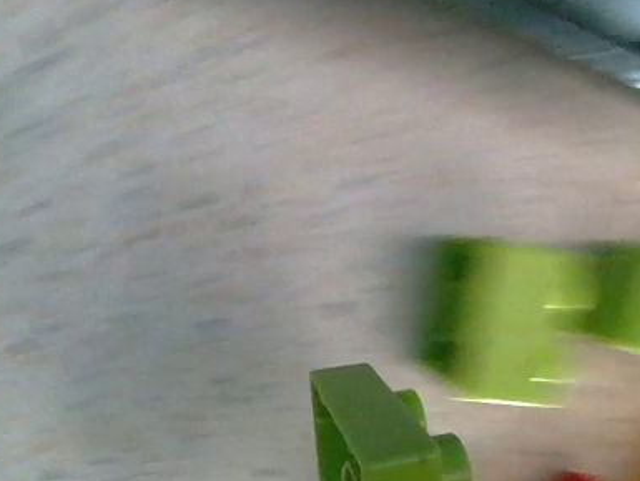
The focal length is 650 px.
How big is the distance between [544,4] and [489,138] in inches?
1.55

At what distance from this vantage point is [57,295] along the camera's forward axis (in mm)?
137

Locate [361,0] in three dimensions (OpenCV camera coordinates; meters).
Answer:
(0.010, -0.052, 0.147)

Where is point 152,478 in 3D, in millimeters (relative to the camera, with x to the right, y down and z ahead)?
(-36, 52, 141)

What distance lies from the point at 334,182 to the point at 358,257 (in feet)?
0.058

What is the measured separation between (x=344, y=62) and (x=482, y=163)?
4.0 cm

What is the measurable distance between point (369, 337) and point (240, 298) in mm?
31

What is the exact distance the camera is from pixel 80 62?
0.451ft

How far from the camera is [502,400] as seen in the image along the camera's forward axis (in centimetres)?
12.2

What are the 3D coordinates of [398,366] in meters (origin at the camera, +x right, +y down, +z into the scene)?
(0.019, 0.030, 0.150)

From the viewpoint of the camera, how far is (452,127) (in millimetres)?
152

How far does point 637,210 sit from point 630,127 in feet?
0.070

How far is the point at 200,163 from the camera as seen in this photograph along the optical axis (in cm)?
14.2

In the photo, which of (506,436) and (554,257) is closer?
(554,257)

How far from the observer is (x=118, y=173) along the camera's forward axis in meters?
0.139

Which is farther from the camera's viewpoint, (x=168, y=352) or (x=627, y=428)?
(x=627, y=428)

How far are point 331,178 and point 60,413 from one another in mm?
75

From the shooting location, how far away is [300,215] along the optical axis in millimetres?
146

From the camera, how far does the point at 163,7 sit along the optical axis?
140 millimetres

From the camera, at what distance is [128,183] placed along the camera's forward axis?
13.9 centimetres

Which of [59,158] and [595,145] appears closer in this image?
[59,158]
